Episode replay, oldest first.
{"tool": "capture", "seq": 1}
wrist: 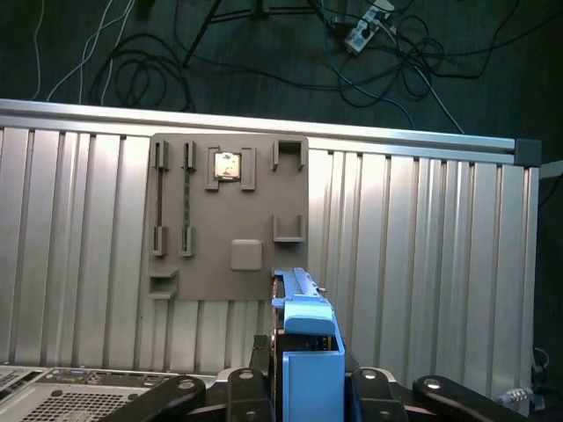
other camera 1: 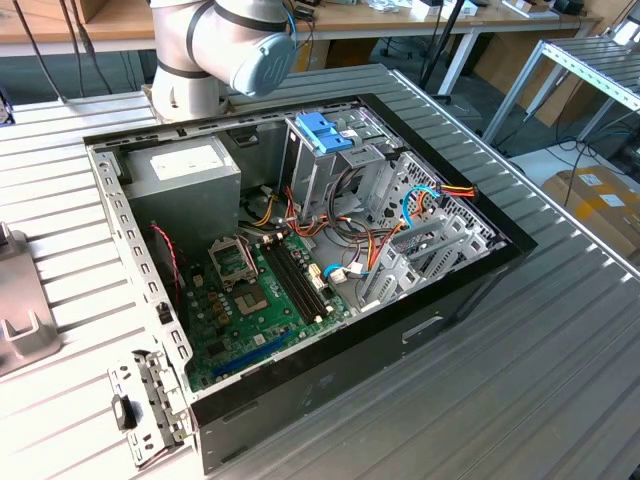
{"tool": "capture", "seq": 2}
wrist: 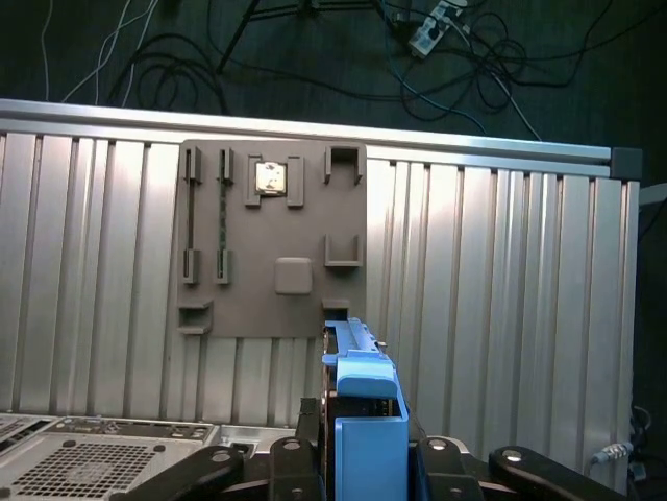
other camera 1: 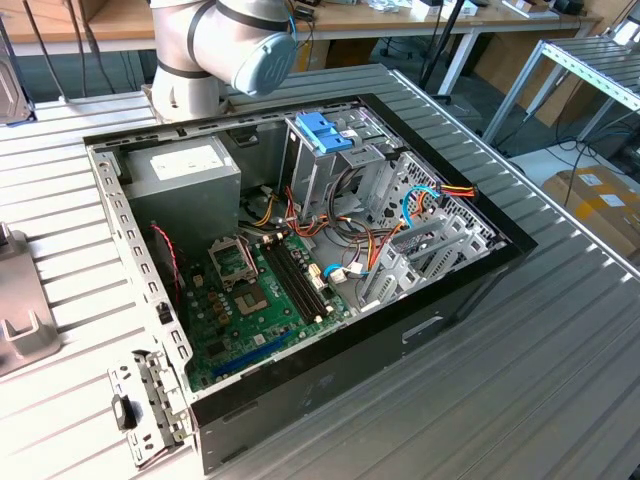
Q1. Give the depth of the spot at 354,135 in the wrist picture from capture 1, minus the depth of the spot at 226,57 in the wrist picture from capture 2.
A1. -83.2 cm

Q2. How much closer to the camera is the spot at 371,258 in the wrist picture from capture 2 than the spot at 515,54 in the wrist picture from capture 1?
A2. 90.4 cm

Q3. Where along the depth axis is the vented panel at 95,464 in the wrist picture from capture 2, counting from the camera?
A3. ~34.0 cm

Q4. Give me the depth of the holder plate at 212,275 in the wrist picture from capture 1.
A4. ~45.4 cm

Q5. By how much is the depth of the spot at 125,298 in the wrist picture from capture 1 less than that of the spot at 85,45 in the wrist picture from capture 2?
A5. 86.0 cm

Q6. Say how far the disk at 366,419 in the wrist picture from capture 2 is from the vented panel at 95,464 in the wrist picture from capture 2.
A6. ~33.5 cm

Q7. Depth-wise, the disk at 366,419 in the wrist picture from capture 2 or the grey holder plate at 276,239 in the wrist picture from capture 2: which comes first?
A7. the disk

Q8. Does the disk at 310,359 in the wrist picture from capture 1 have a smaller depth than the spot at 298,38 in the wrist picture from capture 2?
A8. yes

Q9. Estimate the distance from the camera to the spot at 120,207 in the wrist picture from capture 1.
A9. ~45.9 cm

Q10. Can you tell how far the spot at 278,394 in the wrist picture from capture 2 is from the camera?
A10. ~45.9 cm

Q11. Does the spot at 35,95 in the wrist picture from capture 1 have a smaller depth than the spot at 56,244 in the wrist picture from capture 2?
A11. no

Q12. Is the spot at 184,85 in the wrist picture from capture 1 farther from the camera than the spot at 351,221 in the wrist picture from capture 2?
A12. yes

